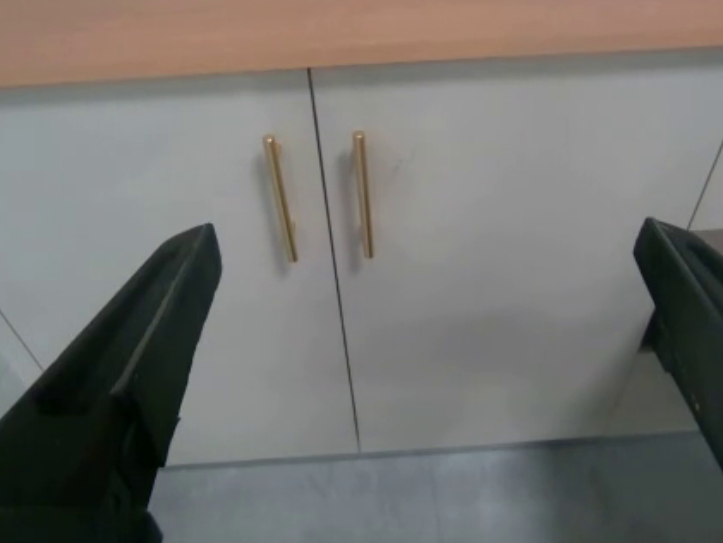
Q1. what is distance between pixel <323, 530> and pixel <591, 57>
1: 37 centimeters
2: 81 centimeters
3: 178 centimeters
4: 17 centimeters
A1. 2

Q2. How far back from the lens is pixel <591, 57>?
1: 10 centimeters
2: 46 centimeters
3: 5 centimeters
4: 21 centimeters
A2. 2

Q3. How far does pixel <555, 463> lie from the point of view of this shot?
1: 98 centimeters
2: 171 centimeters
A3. 1

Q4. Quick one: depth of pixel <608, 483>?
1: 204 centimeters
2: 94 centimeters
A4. 2

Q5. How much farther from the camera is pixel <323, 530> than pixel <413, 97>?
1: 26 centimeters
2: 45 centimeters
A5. 2

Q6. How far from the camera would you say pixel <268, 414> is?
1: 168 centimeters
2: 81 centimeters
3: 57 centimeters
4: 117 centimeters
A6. 2

